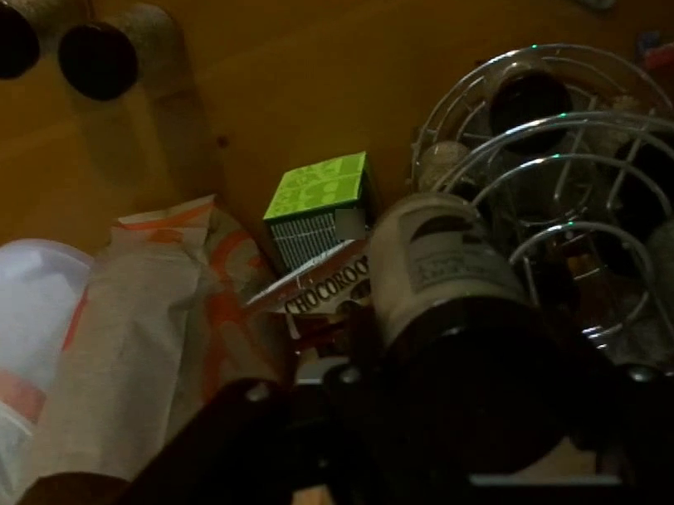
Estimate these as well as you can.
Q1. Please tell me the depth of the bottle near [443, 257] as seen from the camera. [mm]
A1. approximately 166 millimeters

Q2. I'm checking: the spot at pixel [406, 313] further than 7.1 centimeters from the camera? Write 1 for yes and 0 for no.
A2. 1

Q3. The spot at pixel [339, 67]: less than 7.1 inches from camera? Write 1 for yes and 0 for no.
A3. 0

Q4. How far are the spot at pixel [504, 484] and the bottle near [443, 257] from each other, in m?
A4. approximately 0.079 meters

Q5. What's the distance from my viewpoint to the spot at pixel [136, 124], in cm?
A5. approximately 48.4 centimeters

